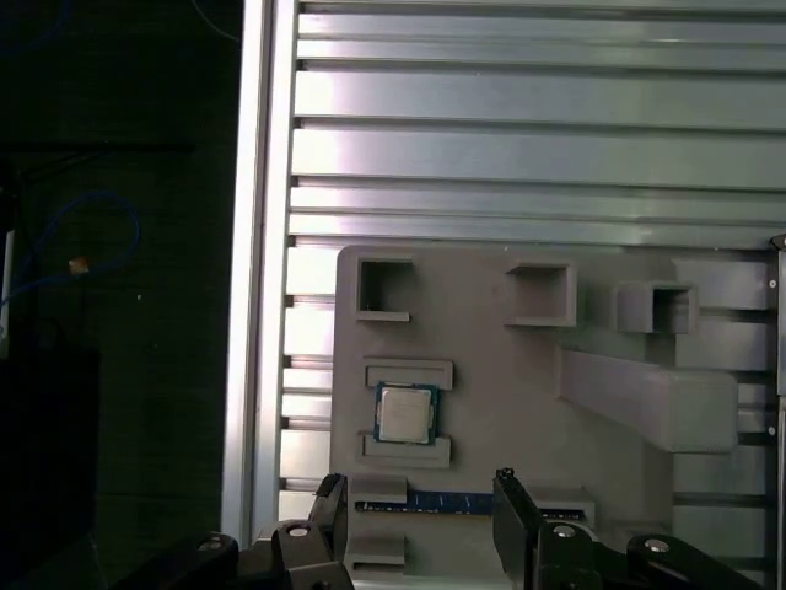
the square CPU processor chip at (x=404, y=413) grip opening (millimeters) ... 36
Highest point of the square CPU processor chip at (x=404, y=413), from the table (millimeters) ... 16
